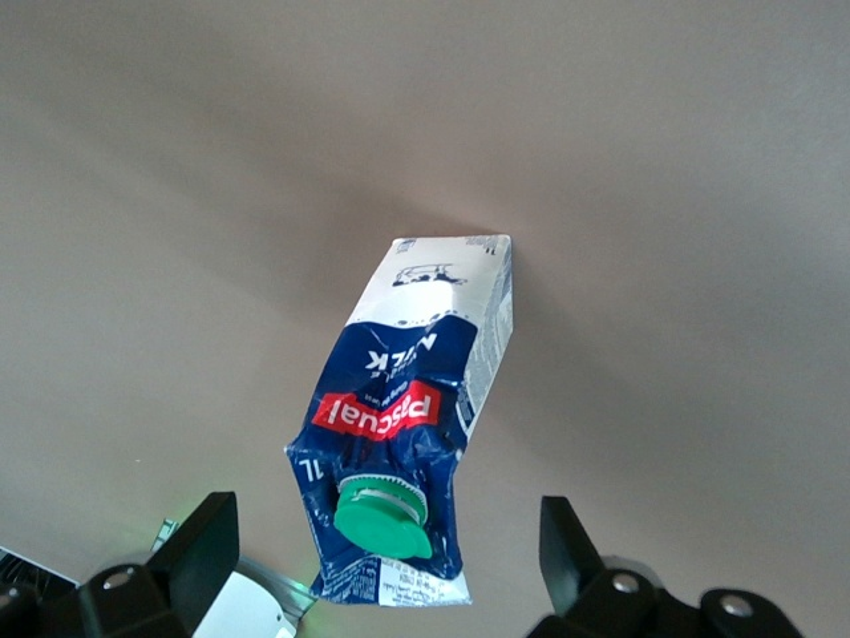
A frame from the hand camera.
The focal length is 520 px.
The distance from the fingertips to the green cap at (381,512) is 0.005 m.
